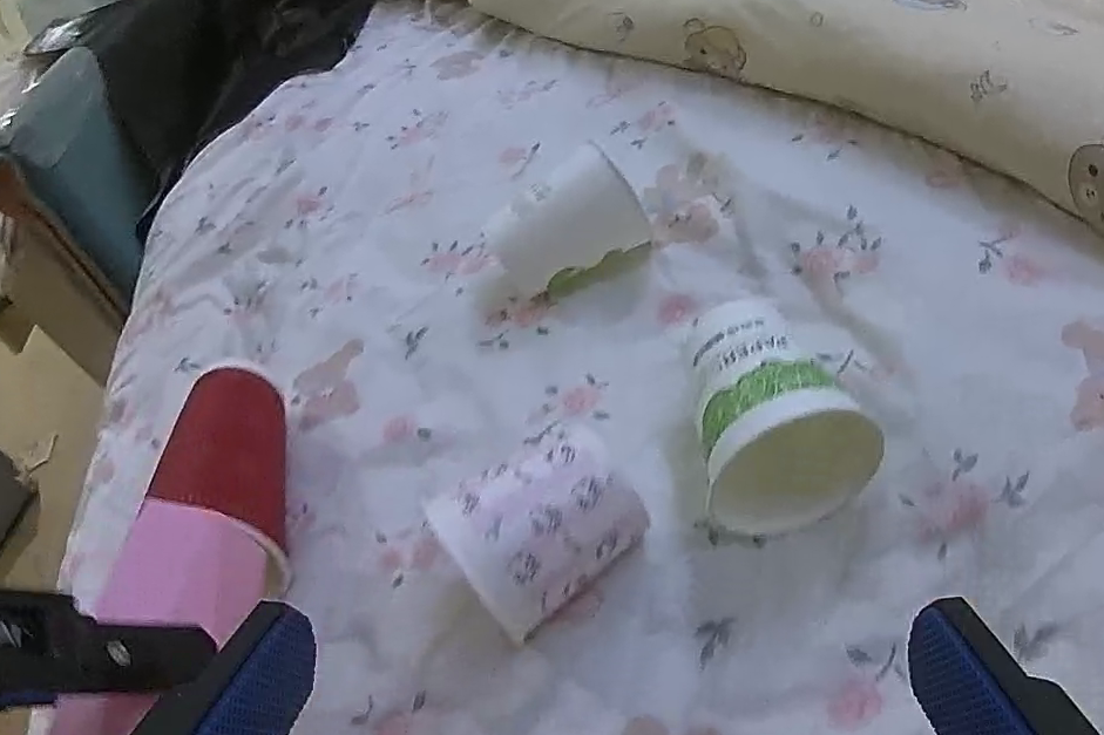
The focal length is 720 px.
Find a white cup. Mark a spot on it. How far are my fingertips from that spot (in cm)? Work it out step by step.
Where the fingertips would meet: at (618, 600), depth ≈ 12.9 cm
White cup: at (788, 443), depth ≈ 25.7 cm
Ahead = object depth - fingertip depth = 25.7 - 12.9 = 12.8 cm
Right of the fingertips ≈ 6.3 cm
Down from the fingertips ≈ -2.1 cm
Total distance = sqrt(ahead^2 + right^2 + down^2) = sqrt(12.8^2 + 6.3^2 + (-2.1)^2) = 14.4 cm
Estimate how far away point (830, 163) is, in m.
0.395
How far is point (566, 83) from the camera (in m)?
0.551
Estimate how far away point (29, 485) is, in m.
1.217
